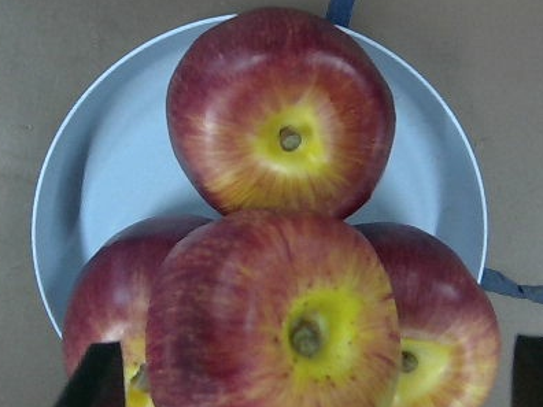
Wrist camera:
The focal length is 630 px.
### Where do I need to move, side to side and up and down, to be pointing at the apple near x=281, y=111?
Correction is 0.8 cm left and 5.9 cm up.

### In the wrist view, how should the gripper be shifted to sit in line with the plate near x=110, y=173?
The move is 7.8 cm left and 2.9 cm up.

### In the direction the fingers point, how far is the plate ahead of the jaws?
About 10.7 cm, forward only.

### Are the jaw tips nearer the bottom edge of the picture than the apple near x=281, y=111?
Yes.

